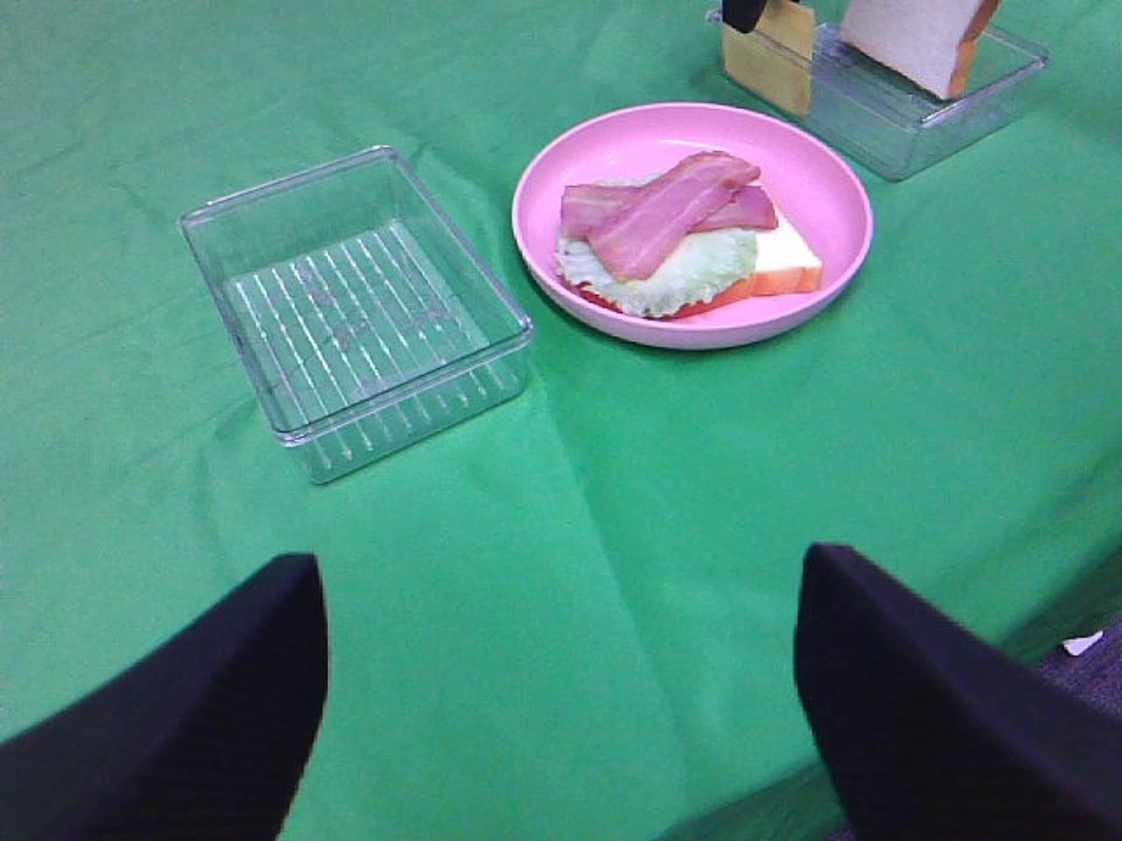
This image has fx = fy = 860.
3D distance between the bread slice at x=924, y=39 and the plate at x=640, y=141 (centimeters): 22.0
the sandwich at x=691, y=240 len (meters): 0.139
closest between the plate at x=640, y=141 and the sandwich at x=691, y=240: sandwich
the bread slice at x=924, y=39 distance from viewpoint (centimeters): 61.3
